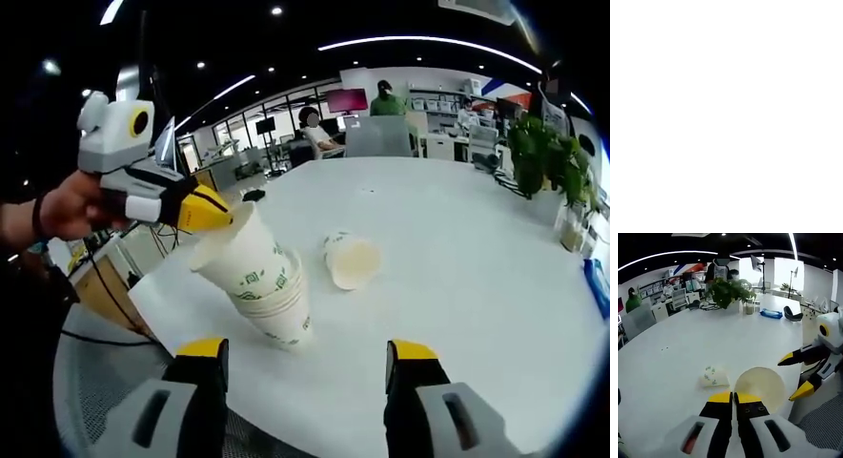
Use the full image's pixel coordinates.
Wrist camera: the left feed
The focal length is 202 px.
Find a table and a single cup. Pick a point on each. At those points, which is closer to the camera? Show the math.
Table: at (458, 220), depth ≈ 35.2 cm
Single cup: at (349, 259), depth ≈ 26.3 cm
Compare the depths: 26.3 < 35.2
Answer: single cup
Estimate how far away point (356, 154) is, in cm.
126.4
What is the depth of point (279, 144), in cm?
425.3
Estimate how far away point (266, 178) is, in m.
4.262
